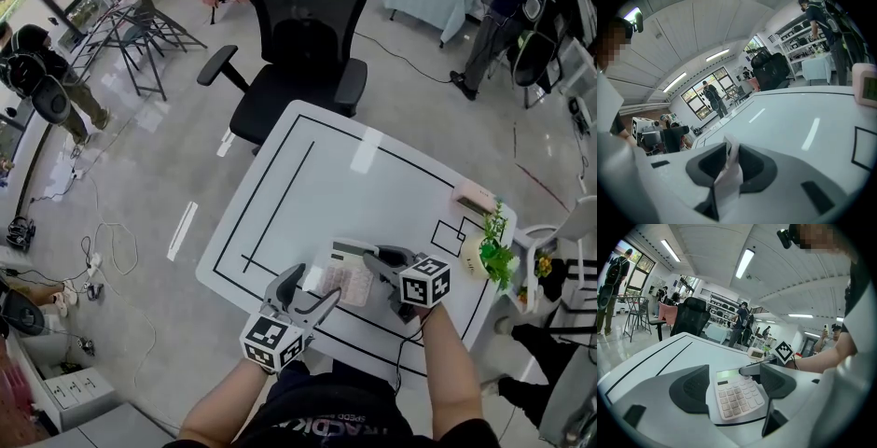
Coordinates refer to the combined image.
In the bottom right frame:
Prompt: Is the camera more than 200 centimetres away from point (739, 287)? Answer yes or no.
Response: yes

Prompt: Camera-to-point (759, 283) range? Don't use digits.
Response: two hundred thirteen centimetres

Prompt: Next: point (724, 328) or point (796, 321), which is closer to the camera?
Response: point (724, 328)

